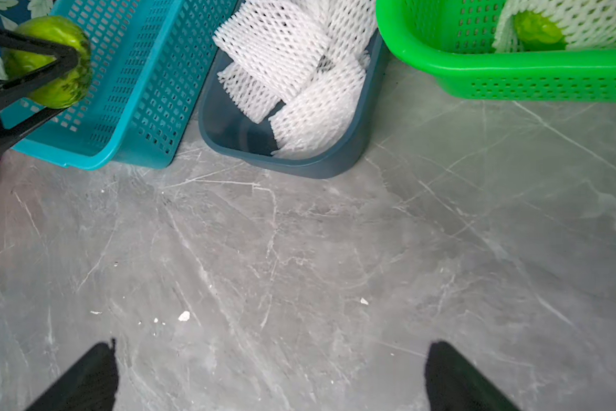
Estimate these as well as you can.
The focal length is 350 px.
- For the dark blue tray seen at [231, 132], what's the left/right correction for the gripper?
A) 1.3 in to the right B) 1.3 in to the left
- B)
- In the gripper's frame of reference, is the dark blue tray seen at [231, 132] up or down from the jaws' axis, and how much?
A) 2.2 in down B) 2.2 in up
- A)
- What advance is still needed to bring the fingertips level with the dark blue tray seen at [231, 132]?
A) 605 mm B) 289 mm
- B)
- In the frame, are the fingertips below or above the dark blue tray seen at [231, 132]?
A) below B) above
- A)
